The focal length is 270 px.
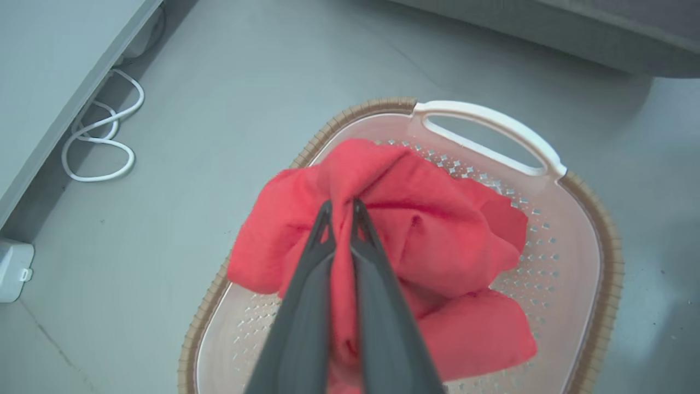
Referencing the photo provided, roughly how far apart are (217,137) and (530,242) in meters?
0.43

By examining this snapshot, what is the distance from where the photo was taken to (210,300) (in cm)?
19.2

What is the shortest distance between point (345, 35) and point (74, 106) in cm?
43.7

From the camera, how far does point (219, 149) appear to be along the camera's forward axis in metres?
0.41

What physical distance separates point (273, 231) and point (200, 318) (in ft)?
0.40

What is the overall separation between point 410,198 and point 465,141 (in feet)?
0.48

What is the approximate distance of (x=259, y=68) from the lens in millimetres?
440

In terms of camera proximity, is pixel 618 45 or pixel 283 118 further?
pixel 283 118

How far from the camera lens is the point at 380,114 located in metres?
0.22

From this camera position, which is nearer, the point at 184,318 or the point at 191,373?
the point at 191,373

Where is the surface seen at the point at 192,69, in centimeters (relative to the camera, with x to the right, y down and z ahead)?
(-27.7, -20.8, 46.0)

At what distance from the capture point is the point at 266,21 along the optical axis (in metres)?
0.47

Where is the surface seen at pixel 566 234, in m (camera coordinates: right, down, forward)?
(0.162, 0.035, 0.196)

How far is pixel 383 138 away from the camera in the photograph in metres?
0.24

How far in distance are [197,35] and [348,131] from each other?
448mm

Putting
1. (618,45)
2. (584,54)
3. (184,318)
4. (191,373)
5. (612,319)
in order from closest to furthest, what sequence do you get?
(612,319) → (191,373) → (618,45) → (584,54) → (184,318)

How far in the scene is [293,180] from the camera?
0.425 ft

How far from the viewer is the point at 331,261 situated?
0.07 metres

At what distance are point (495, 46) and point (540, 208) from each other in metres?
0.29

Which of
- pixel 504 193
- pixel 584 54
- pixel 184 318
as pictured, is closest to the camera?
pixel 504 193

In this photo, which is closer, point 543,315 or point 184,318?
point 543,315

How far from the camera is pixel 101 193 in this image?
0.42m

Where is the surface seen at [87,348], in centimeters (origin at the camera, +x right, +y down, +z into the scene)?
(-37.3, 22.7, 35.2)
